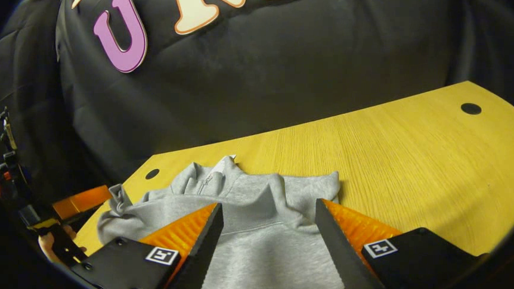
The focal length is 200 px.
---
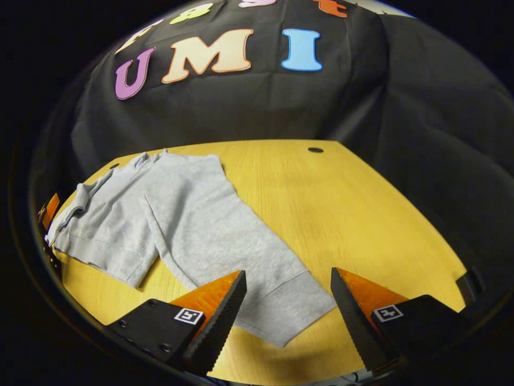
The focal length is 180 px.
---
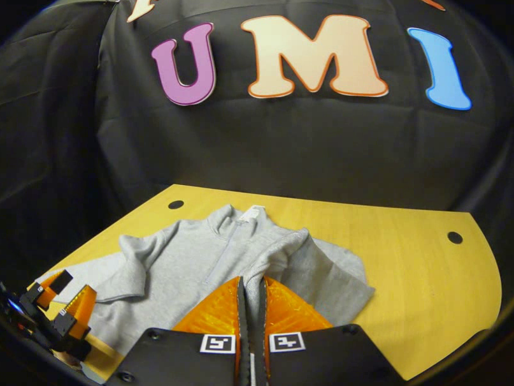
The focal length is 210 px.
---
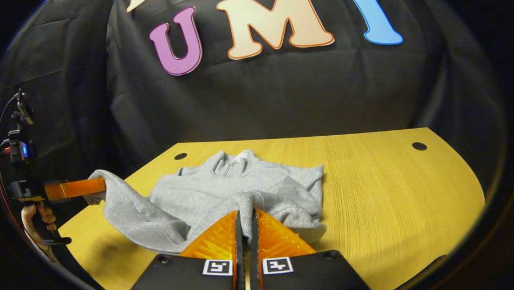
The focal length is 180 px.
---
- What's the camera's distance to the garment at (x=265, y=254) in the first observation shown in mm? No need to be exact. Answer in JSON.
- {"result_mm": 187}
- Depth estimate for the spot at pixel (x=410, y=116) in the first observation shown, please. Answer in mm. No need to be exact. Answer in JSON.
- {"result_mm": 313}
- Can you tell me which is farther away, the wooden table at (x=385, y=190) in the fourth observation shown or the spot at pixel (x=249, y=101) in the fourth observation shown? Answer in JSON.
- {"result": "spot at pixel (x=249, y=101) in the fourth observation shown"}
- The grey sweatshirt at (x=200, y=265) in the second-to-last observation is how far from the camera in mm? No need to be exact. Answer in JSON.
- {"result_mm": 387}
